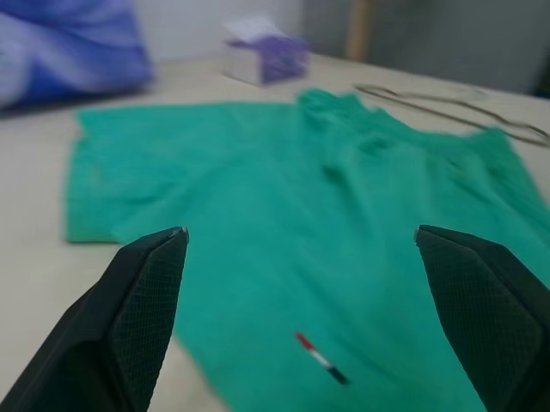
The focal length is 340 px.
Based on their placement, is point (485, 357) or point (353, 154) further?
point (353, 154)

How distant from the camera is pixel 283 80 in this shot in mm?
597

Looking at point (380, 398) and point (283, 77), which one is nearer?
point (380, 398)

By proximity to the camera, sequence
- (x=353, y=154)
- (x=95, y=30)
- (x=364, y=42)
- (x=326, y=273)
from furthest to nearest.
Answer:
(x=364, y=42), (x=95, y=30), (x=353, y=154), (x=326, y=273)

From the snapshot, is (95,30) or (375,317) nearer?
(375,317)

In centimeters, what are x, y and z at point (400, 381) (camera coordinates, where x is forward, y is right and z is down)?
(15.1, 5.6, 7.9)

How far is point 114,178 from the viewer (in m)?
0.29

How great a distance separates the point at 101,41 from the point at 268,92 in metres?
0.25

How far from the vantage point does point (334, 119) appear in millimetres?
383

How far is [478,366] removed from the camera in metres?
0.07

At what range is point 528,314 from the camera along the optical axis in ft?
0.20

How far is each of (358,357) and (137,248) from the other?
0.415ft

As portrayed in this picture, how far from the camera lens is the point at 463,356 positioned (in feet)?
0.26

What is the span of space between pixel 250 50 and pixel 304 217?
0.40 metres

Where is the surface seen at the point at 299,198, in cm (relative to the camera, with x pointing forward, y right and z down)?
(27.6, 1.9, -0.7)

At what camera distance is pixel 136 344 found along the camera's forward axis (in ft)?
0.22

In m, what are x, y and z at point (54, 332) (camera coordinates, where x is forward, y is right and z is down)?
(0.060, -0.040, 0.023)

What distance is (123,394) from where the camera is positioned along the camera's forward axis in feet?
0.21

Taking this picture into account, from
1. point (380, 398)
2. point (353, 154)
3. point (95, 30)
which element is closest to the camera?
point (380, 398)

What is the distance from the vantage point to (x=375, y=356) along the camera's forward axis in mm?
162

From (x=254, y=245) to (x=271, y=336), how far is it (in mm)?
70

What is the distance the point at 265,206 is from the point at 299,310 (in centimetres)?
9.9

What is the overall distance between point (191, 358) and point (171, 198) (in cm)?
13.2
